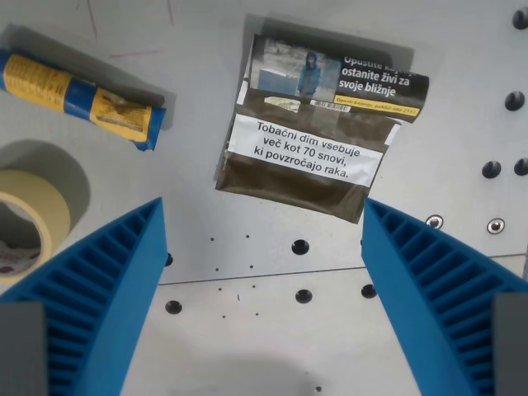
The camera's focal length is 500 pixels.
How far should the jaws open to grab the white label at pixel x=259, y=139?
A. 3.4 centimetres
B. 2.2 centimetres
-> A
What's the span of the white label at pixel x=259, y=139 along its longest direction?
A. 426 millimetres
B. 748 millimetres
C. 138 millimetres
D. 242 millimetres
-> C
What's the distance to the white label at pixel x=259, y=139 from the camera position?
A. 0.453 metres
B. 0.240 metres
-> A
